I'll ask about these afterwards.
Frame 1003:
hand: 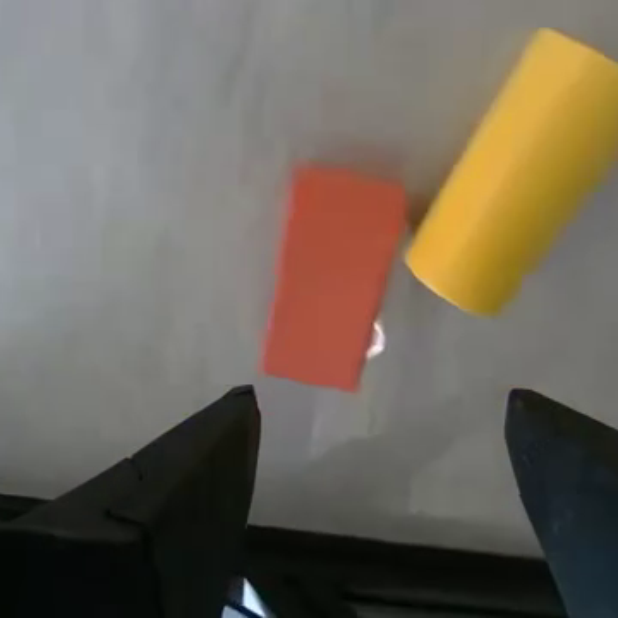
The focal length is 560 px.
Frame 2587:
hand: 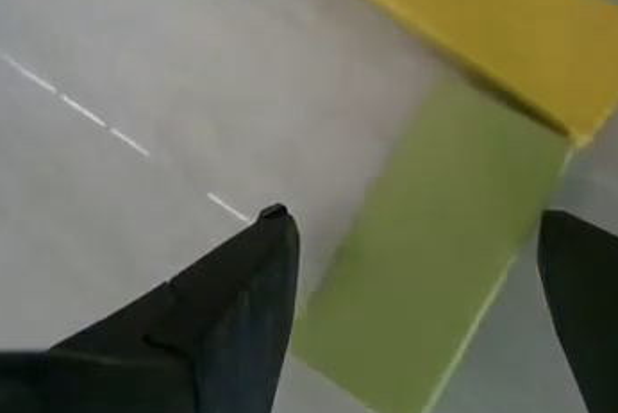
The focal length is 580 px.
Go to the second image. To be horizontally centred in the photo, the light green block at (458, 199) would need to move left.
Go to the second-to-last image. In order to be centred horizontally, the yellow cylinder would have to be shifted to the left.
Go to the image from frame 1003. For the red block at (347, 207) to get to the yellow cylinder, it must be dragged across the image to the right.
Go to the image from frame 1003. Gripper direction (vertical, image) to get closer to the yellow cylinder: up.
